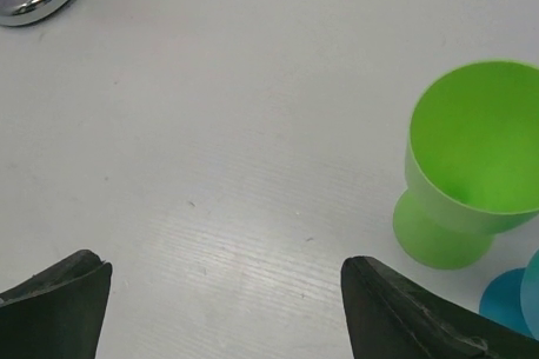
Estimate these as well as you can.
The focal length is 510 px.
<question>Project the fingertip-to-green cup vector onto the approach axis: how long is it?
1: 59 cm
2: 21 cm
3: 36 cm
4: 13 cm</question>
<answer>4</answer>
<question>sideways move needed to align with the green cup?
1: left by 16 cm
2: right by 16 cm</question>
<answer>2</answer>
